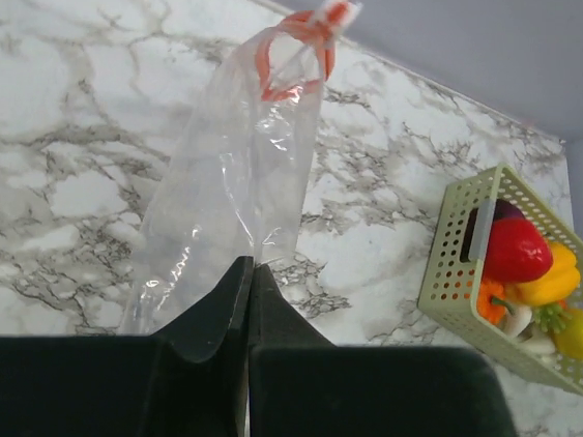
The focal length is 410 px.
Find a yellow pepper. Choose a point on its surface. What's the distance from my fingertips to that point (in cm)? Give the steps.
Where the fingertips would meet: at (250, 273), depth ≈ 14.9 cm
Yellow pepper: at (559, 279), depth ≈ 49.1 cm
Ahead = object depth − fingertip depth = 49.1 − 14.9 = 34.2 cm
Right of the fingertips ≈ 36.4 cm
Down from the fingertips ≈ 5.1 cm
Straight-line distance = √(ahead² + right² + down²) = √(34.2² + 36.4² + 5.1²) = 50.2 cm
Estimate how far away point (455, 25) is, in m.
0.499
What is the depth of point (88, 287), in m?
0.322
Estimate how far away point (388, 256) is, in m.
0.497
